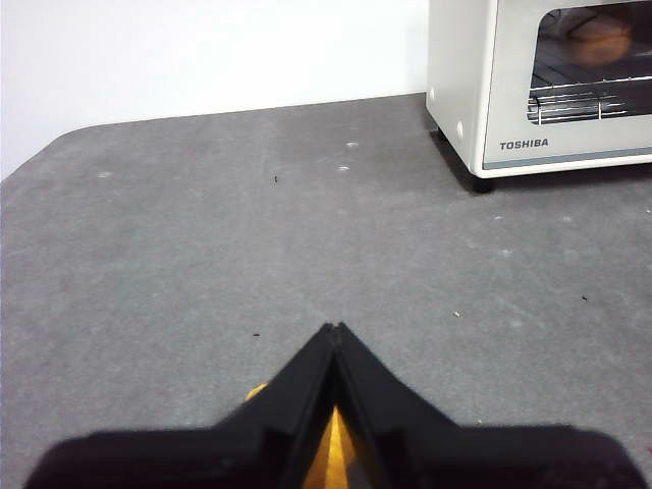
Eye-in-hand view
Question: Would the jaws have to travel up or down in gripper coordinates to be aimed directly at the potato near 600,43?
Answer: Up

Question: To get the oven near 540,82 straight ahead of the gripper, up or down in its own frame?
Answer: Up

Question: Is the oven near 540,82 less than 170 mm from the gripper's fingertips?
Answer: No

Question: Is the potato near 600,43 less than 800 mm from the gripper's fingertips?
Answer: Yes

